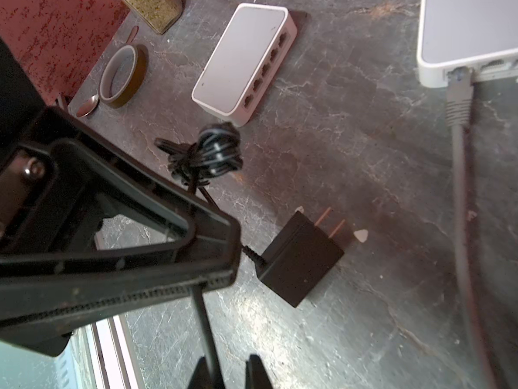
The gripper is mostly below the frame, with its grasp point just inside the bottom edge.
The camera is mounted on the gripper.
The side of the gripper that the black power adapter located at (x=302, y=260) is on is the right.
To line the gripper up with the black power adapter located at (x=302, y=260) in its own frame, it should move 0.052 m to the right and 0.026 m down.
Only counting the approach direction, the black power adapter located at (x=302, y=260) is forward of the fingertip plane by 0.091 m.
